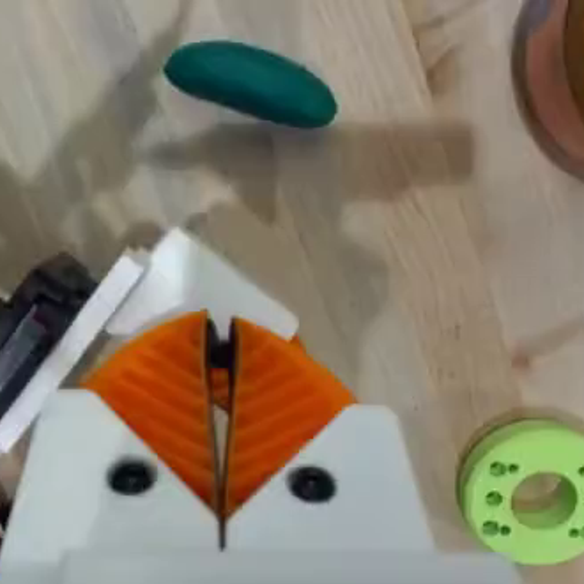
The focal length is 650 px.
Lengthwise, the green vegetable near [229, 73] comes in at around 9 cm.
Along the camera's viewing axis, the bucket near [579, 133] is 29 cm out.
The span of the green vegetable near [229, 73] from edge to edge is 3 cm.
A straight line from the bucket near [579, 133] to the green vegetable near [229, 73] would be 16 cm long.
